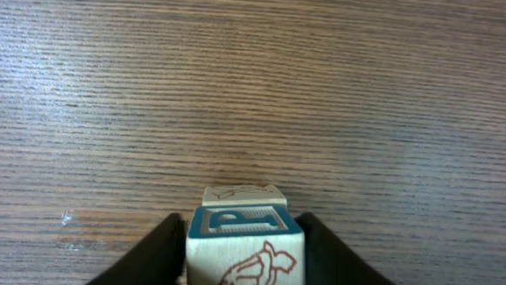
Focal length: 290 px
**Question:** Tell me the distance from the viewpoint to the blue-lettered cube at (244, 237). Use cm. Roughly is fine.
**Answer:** 7

